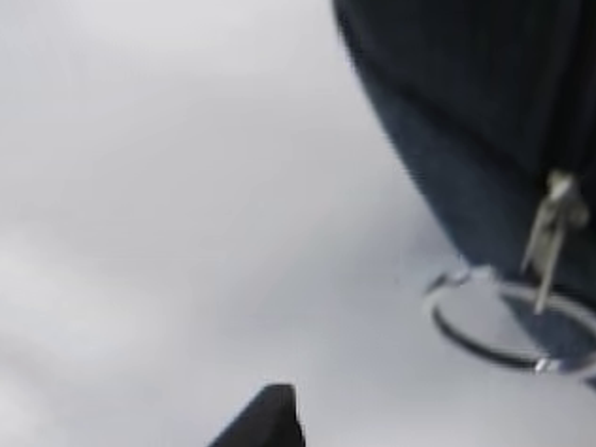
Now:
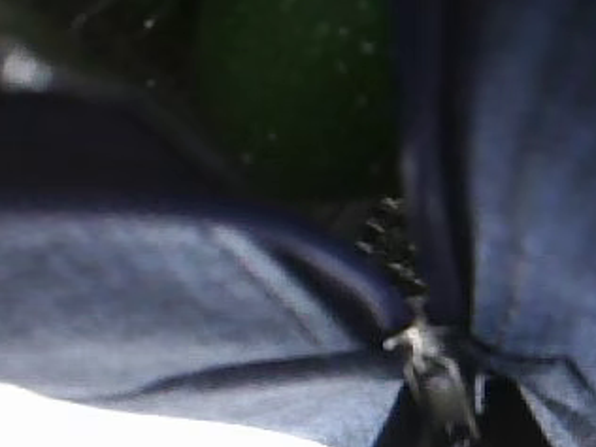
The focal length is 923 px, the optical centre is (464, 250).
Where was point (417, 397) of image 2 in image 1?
on the gripper
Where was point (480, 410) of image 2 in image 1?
on the gripper
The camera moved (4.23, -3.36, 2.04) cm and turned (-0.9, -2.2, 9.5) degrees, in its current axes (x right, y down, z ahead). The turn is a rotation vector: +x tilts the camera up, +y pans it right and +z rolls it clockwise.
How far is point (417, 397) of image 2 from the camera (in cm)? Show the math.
In image 1: it moves with the camera, so can't triangulate
Estimated depth ≈ 11.0 cm
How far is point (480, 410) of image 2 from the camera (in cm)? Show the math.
In image 1: it moves with the camera, so can't triangulate
Estimated depth ≈ 10.6 cm
